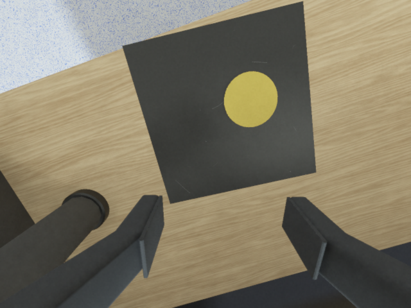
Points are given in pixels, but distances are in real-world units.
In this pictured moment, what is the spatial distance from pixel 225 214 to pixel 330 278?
0.352m

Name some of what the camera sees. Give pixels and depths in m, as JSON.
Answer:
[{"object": "coaster", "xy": [250, 99], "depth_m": 0.338}]

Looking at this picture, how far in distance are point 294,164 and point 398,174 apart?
22.9cm

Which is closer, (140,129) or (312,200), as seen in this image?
(140,129)

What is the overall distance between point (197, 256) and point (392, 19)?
1.968 feet

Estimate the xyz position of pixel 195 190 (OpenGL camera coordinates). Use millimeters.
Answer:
(-20, -79, -386)

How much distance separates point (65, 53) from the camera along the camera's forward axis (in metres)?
1.076

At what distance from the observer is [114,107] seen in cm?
34.1

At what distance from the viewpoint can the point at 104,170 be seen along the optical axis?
0.371m

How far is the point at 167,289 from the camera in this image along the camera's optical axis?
0.450m

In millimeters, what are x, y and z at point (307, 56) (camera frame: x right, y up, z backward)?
(186, 176, -327)

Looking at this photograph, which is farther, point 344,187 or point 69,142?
point 344,187

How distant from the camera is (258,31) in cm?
31.5

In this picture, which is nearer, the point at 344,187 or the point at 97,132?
the point at 97,132

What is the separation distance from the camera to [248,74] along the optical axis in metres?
0.328

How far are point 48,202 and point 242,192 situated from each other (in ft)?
1.364

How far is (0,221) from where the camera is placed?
341 mm

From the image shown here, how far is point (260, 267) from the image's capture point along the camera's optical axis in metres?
0.440
